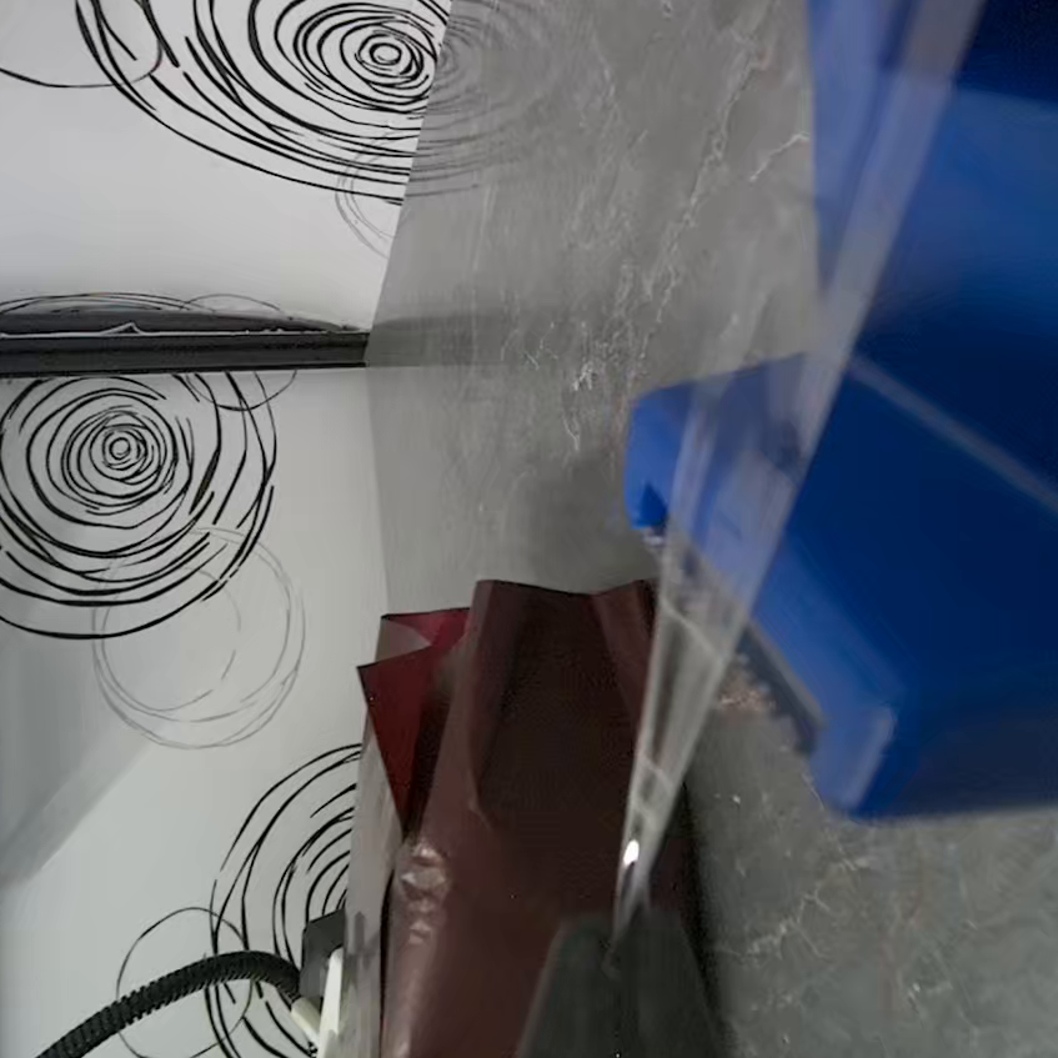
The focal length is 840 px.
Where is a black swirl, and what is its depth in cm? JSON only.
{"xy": [128, 514], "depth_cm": 84.1}
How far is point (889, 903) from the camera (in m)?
0.157
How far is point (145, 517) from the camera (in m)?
0.846
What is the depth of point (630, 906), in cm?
9.6
